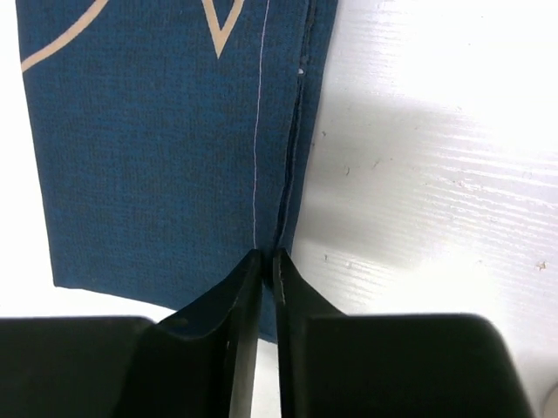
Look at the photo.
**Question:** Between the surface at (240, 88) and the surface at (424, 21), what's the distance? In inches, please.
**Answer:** 2.9 inches

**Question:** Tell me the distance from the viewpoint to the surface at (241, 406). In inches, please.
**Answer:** 3.4 inches

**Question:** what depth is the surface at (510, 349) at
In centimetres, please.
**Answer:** 14.6 centimetres

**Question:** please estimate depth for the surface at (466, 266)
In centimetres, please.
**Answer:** 14.3 centimetres

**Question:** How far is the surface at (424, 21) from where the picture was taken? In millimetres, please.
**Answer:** 123 millimetres

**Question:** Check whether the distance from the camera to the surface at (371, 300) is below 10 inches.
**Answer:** yes

